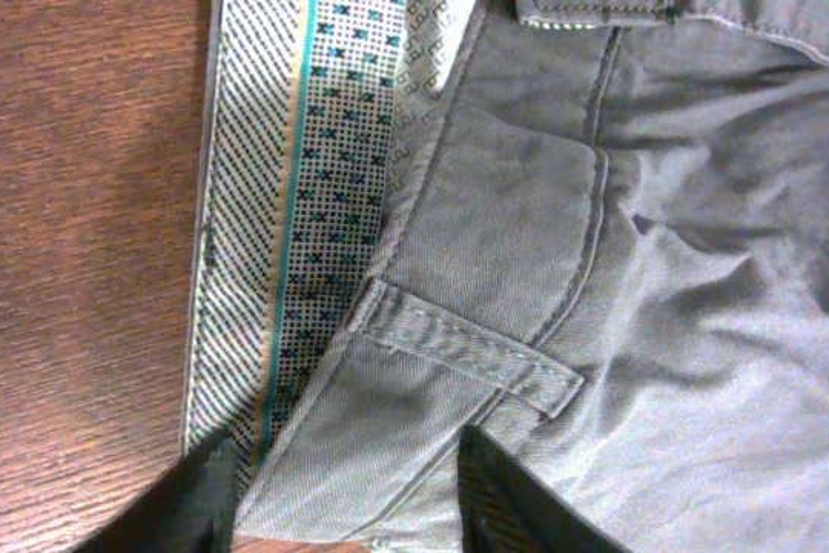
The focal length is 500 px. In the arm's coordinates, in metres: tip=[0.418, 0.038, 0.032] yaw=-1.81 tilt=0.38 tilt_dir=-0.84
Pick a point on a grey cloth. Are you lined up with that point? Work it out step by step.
Grey cloth: at (657, 214)
Where the gripper would land: (314, 384)
Offset right in the picture: about 0.101 m
Offset up in the picture: about 0.045 m
Picture right, in the arm's axes = (cos(yaw), sin(yaw)) = (cos(-1.81), sin(-1.81)) = (-0.237, -0.972)
Picture up, in the arm's axes = (-sin(yaw), cos(yaw)) = (0.972, -0.237)
Move = offset right * picture right + offset up * picture up = 0.101 * (-0.237, -0.972) + 0.045 * (0.972, -0.237) = (0.020, -0.109) m
Goal = tip + move = (0.418, 0.038) + (0.020, -0.109) = (0.438, -0.071) m
Length of the move = sqrt(0.020^2 + (-0.109)^2) = 0.111 m
Lined up (within 0.02 m)? 0.111 >= 0.02, so no
